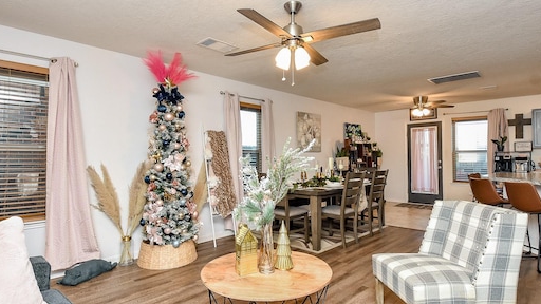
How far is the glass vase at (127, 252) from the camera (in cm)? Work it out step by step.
Endpoints: (129, 236), (125, 265)
True size ≈ 34.5 cm
Apparent size = √((129 - 125)² + (265 - 236)²) = 29 px
Focal length ≈ 320 px
Distance from the camera = focal length × true size / apparent size = 320 × 34.5 / 29 = 380.7 cm
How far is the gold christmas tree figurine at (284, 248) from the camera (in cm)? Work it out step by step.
Endpoints: (284, 221), (283, 270)
True size ≈ 31.5 cm
Apparent size = √((284 - 283)² + (270 - 221)²) = 49 px
Distance from the camera = focal length × true size / apparent size = 320 × 31.5 / 49 = 205.7 cm
